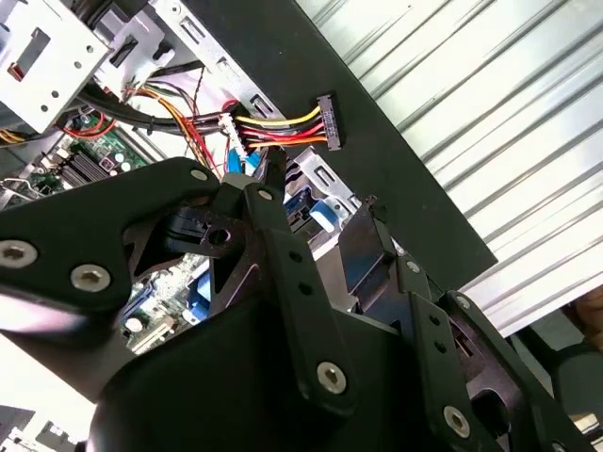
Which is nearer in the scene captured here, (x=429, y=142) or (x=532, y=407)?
(x=532, y=407)

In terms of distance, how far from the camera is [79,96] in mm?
240

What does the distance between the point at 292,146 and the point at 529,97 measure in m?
0.271

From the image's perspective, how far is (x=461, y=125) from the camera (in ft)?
1.156

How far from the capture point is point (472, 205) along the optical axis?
38.9 cm

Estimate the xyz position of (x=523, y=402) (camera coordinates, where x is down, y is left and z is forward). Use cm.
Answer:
(4.3, -5.4, 9.0)

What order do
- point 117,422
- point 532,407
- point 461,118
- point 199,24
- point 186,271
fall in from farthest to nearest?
1. point 186,271
2. point 461,118
3. point 199,24
4. point 532,407
5. point 117,422

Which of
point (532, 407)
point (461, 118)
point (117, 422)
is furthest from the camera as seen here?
point (461, 118)

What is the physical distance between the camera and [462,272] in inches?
8.43

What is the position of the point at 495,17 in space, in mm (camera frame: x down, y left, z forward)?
(-174, -165, 311)

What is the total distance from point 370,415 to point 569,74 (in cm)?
38.6

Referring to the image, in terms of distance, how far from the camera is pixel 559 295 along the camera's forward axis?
1.428 feet

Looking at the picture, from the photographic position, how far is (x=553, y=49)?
1.054 feet

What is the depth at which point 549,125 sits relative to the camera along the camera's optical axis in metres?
0.351

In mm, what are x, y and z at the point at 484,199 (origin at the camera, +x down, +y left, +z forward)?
(-26, -192, 385)

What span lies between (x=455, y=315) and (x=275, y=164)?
0.081m

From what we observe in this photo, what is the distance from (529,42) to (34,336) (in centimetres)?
39.5

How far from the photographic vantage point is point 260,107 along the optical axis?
18.0 centimetres

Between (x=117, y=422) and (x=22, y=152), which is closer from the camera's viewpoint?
(x=117, y=422)

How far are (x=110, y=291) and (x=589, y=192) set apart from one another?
45.8cm

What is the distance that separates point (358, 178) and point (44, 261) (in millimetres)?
151

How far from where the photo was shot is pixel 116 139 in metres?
0.345
